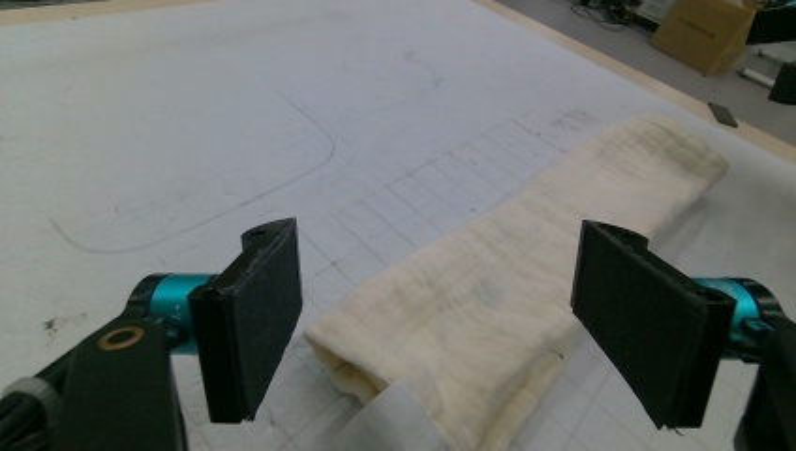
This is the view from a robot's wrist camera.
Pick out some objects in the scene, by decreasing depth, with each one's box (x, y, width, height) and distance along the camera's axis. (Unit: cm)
1. cardboard box: [651, 0, 106, 75]; 233.5 cm
2. small black object: [708, 103, 30, 25]; 44.9 cm
3. folded beige cloth: [306, 117, 421, 334]; 16.9 cm

